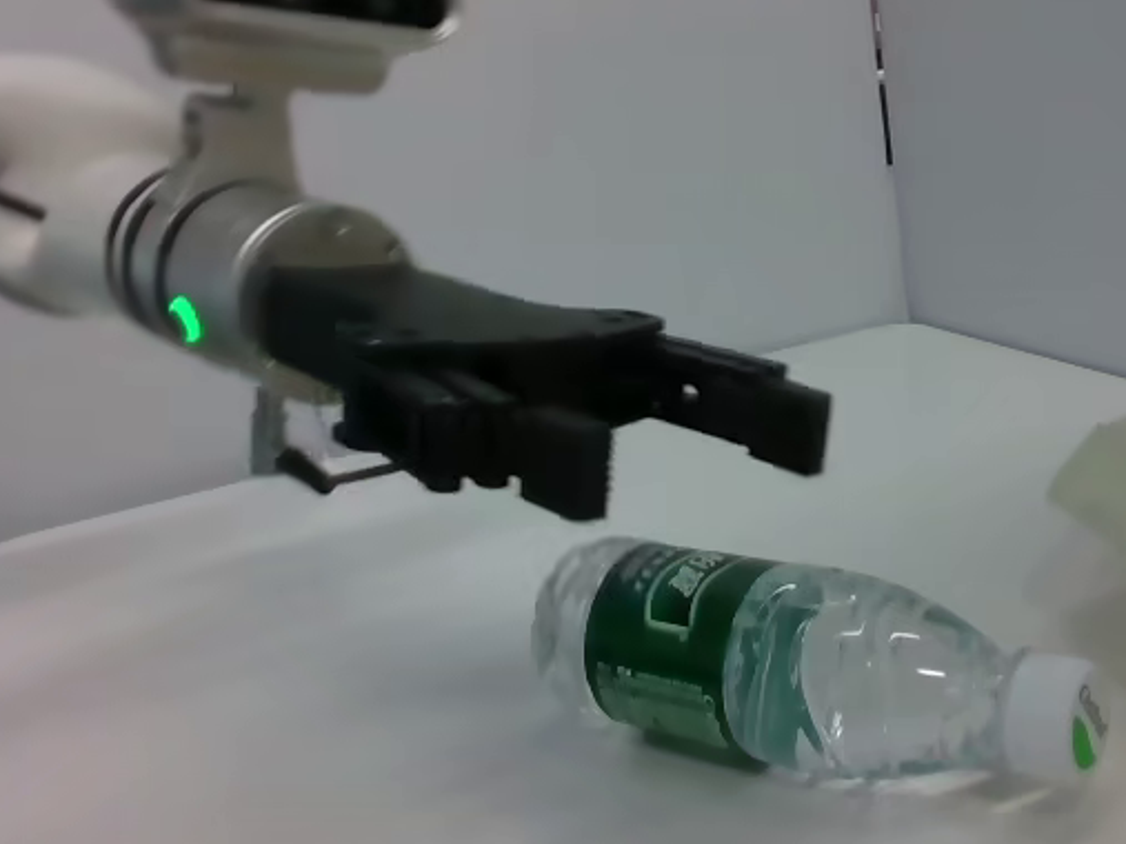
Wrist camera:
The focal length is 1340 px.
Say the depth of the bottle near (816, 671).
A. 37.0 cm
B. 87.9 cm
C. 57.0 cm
A
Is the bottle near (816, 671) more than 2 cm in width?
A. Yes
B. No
A
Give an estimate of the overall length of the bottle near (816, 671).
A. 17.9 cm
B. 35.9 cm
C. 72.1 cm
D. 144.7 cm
A
